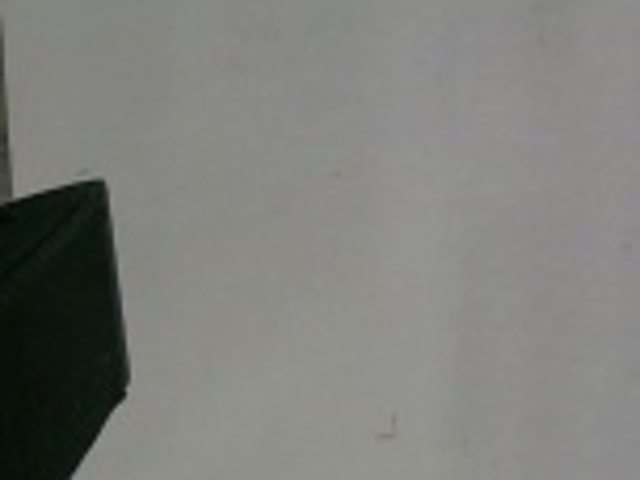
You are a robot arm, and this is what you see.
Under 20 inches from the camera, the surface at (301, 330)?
Yes
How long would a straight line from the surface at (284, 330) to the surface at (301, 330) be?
Looks like 0.5 centimetres.
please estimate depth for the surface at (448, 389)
The camera is 25.4 centimetres from the surface at (448, 389).
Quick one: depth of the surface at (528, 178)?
It's about 23.9 centimetres away.
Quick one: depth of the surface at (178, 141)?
The depth is 25.1 centimetres.
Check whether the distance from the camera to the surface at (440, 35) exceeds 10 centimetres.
Yes
